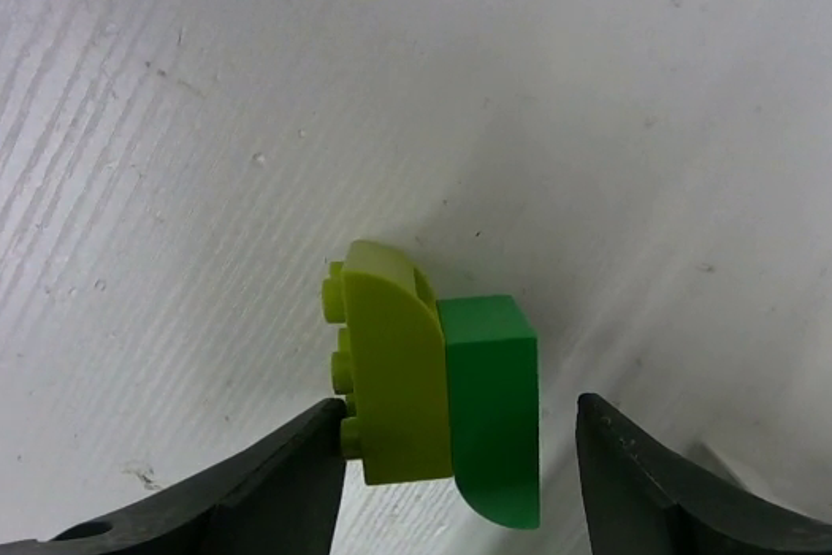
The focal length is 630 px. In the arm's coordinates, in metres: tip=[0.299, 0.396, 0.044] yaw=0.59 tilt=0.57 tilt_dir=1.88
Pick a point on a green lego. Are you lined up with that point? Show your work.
Green lego: pixel (488, 333)
Going straight down, the gripper lands at: (461, 410)
Gap right in the picture ≈ 0.004 m
Gap up in the picture ≈ 0.025 m
Picture right, in the arm's axes = (cos(yaw), sin(yaw)) = (cos(0.59), sin(0.59)) = (0.831, 0.556)
Picture up, in the arm's axes = (-sin(yaw), cos(yaw)) = (-0.556, 0.831)
Move = gap right * picture right + gap up * picture up = 0.004 * (0.831, 0.556) + 0.025 * (-0.556, 0.831) = (-0.011, 0.023) m
Target = tip + move = (0.299, 0.396) + (-0.011, 0.023) = (0.288, 0.419) m
Length of the move = sqrt((-0.011)^2 + 0.023^2) = 0.025 m
Lined up (within 0.02 m)? 0.025 >= 0.02, so no
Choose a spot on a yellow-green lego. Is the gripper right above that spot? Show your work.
Yellow-green lego: pixel (390, 355)
Going straight down, the gripper lands at: (461, 410)
Gap right in the picture ≈ -0.016 m
Gap up in the picture ≈ 0.023 m
Picture right, in the arm's axes = (cos(yaw), sin(yaw)) = (cos(0.59), sin(0.59)) = (0.831, 0.556)
Picture up, in the arm's axes = (-sin(yaw), cos(yaw)) = (-0.556, 0.831)
Move = gap right * picture right + gap up * picture up = -0.016 * (0.831, 0.556) + 0.023 * (-0.556, 0.831) = (-0.026, 0.010) m
Target = tip + move = (0.299, 0.396) + (-0.026, 0.010) = (0.273, 0.406) m
Length of the move = sqrt((-0.026)^2 + 0.010^2) = 0.028 m
Lined up (within 0.02 m)? 0.028 >= 0.02, so no
